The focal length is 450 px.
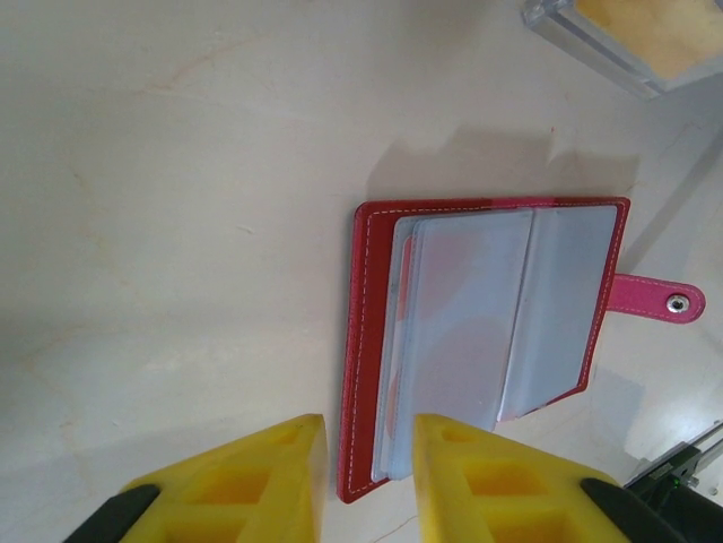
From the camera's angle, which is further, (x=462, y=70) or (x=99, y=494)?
(x=462, y=70)

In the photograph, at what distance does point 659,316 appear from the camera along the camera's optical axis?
0.23 meters

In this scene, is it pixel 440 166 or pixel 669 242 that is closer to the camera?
pixel 440 166

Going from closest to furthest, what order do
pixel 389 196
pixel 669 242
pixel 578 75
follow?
1. pixel 389 196
2. pixel 578 75
3. pixel 669 242

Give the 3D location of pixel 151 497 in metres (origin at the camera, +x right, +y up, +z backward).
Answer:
(-0.029, -0.032, -0.062)

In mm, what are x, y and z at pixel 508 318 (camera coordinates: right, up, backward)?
(59, -19, -178)

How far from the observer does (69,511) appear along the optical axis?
105mm

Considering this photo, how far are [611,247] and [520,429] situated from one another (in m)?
0.10

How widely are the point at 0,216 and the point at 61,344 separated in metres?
0.03

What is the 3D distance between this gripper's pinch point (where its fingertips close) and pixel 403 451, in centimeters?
7.6

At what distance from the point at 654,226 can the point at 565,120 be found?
0.12m

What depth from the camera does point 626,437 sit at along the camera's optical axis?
0.33 meters

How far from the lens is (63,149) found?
0.09 metres

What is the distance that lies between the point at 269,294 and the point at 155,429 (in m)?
0.04

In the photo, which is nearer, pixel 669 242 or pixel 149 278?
pixel 149 278

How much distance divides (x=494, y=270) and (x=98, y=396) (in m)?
0.13

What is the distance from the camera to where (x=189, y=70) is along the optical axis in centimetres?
9.5

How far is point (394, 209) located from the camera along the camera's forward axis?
13.3cm

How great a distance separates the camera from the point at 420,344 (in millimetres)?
151

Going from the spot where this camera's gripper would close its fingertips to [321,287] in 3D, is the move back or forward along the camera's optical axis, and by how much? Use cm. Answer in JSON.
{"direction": "forward", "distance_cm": 3.6}

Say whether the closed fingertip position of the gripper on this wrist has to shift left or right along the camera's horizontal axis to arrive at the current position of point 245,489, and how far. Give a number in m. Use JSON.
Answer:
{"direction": "left", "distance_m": 0.021}

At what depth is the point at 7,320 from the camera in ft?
0.29

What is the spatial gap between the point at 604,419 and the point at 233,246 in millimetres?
286

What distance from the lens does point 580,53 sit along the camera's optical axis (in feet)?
0.56

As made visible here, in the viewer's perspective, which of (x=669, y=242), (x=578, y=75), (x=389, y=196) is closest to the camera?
(x=389, y=196)

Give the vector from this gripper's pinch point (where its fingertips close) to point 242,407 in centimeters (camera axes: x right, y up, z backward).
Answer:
(-3.5, -0.4, -3.2)

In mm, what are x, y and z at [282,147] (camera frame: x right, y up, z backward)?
(-20, 31, -112)
